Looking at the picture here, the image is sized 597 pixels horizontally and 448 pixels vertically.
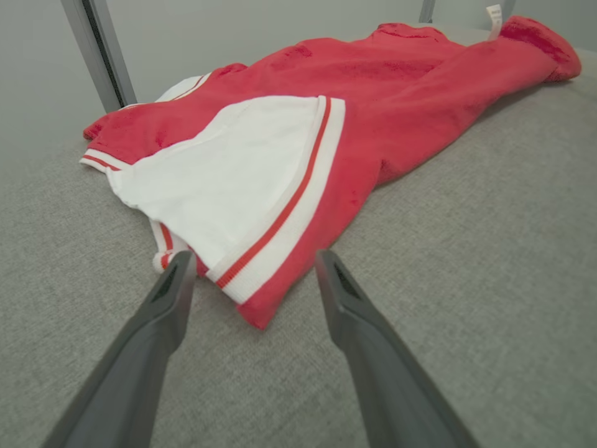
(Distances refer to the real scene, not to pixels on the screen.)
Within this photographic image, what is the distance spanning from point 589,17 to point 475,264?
1.199 m

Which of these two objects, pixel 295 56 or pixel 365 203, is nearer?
pixel 365 203

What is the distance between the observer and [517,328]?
0.127 meters

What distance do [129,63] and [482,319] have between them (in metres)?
0.633

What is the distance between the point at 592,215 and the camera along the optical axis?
178mm

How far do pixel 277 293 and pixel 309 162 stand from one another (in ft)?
0.253

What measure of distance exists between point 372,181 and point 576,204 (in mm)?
118

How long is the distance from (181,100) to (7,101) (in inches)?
15.02

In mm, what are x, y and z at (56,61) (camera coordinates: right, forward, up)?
(-389, 446, 264)

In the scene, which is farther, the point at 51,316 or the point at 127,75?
the point at 127,75

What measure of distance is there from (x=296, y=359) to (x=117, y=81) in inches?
24.18

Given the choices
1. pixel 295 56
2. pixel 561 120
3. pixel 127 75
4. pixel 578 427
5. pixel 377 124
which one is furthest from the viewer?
pixel 127 75

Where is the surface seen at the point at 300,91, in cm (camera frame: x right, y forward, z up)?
(0.1, 27.2, 11.5)

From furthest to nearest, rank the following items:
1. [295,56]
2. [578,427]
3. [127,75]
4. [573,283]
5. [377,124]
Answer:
[127,75] → [295,56] → [377,124] → [573,283] → [578,427]

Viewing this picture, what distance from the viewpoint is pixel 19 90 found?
42.7cm

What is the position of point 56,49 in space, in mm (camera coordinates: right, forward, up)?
(-383, 438, 280)

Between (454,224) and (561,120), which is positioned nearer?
(454,224)

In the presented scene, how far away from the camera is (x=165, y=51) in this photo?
0.553m

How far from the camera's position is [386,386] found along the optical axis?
6.3 centimetres

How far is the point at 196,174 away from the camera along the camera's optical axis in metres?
0.166

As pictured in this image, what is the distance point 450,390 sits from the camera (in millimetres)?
109

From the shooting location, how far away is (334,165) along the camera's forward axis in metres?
0.165

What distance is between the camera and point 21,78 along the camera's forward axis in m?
0.422
